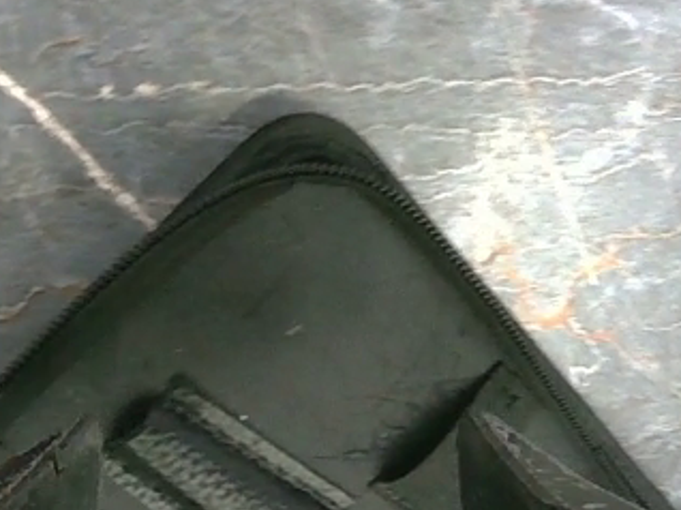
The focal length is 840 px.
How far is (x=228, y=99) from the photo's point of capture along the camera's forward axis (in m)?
0.16

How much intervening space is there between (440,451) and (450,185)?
62 mm

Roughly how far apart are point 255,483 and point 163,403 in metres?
0.03

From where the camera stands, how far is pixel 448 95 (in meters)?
0.18

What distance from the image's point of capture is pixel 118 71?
15.0cm

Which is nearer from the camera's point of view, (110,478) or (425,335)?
(110,478)

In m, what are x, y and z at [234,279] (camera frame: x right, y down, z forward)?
(-0.021, 0.005, 0.166)

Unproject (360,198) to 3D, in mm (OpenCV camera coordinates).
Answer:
(4, -11, 172)

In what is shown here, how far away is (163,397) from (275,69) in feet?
0.22

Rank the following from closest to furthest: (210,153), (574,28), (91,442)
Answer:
1. (91,442)
2. (210,153)
3. (574,28)

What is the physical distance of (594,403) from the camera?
8.63 inches

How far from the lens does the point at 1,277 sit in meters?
0.15

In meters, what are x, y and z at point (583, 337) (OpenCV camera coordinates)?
(0.060, 0.021, 0.211)

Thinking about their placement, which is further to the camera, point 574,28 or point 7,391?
point 574,28

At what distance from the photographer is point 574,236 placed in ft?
0.66

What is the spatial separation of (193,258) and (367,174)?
0.04 m

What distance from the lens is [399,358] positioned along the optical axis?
0.18 m

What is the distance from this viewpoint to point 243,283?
167mm

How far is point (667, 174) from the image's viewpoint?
207 mm

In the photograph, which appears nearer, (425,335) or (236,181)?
(236,181)

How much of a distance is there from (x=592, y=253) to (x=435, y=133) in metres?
0.05

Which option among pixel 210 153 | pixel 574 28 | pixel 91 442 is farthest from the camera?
pixel 574 28

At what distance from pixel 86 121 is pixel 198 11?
2.8 cm
